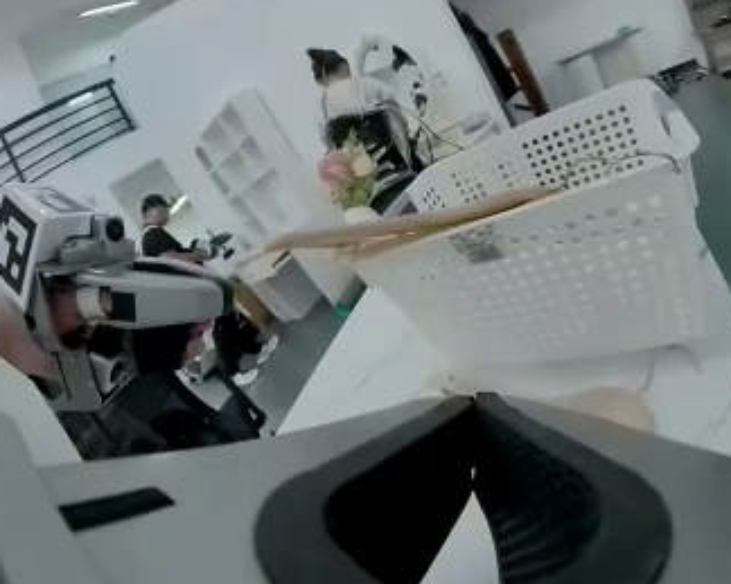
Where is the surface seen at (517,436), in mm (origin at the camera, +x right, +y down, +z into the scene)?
(37, 40, 82)

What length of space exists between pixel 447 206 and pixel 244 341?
3.574 m

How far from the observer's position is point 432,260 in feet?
1.019

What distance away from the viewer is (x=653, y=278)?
0.684ft

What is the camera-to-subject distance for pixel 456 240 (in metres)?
0.277

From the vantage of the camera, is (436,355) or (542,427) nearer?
(542,427)

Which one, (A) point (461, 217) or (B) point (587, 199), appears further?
(A) point (461, 217)

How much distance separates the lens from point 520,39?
3029 mm

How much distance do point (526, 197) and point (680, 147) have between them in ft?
0.397

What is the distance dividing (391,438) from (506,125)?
2.175 m

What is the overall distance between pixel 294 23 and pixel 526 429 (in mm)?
2739

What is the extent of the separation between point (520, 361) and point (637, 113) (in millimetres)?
345

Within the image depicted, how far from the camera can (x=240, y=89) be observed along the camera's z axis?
2.594m

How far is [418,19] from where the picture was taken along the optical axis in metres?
1.625

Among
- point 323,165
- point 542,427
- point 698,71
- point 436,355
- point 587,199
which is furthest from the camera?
point 698,71

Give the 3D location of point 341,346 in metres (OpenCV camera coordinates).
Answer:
(-0.050, 0.111, 0.735)

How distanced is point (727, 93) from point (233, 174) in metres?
4.525

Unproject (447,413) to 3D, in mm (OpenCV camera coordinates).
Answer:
(23, 37, 101)

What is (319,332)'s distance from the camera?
114.82 inches

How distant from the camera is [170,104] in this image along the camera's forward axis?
10.209 feet

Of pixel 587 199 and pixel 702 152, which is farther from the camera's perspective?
pixel 702 152

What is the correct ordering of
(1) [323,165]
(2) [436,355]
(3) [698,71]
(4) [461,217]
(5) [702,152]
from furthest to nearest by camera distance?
(3) [698,71] > (5) [702,152] > (1) [323,165] > (2) [436,355] > (4) [461,217]

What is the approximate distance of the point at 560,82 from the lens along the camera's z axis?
10.194 feet
